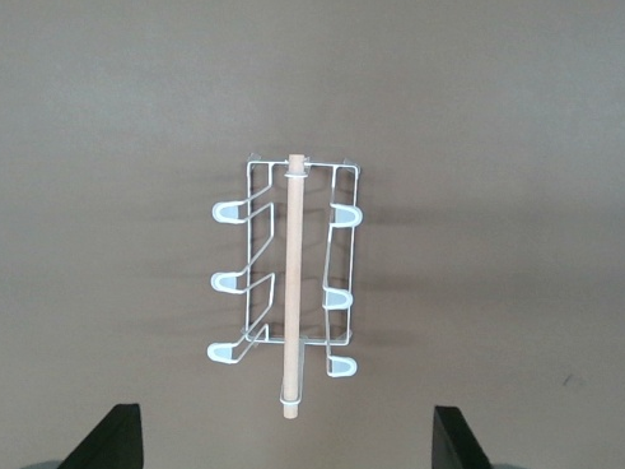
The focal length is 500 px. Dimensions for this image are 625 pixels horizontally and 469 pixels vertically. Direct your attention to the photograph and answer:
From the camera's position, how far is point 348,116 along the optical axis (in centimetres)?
58.8

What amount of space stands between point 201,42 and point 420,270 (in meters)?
0.379

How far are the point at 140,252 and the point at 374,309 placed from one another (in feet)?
1.001

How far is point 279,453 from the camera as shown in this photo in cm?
66.9

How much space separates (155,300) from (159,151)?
0.189 meters

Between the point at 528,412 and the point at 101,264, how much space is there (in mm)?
595

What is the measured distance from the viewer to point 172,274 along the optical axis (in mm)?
627

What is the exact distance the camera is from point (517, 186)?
0.599 m

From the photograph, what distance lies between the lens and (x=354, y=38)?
57.3 cm

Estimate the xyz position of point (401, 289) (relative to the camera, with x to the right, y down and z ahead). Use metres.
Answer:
(0.113, 0.071, 0.625)

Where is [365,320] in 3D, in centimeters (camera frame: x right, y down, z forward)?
(6.9, 11.1, 63.3)

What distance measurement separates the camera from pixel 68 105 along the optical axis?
593mm

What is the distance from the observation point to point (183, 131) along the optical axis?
0.595 meters

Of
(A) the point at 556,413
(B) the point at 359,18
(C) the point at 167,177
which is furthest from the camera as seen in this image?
(A) the point at 556,413

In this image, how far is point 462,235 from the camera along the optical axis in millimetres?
611

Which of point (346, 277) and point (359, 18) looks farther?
point (346, 277)

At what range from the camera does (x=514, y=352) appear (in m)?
0.637

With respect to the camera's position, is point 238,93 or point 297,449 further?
point 297,449

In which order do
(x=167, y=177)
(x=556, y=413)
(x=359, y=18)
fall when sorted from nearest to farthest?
(x=359, y=18)
(x=167, y=177)
(x=556, y=413)

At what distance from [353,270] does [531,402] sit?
0.303m

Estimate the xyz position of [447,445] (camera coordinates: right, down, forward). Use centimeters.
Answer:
(3.7, 5.7, 13.1)

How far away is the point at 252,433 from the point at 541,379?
39.5cm
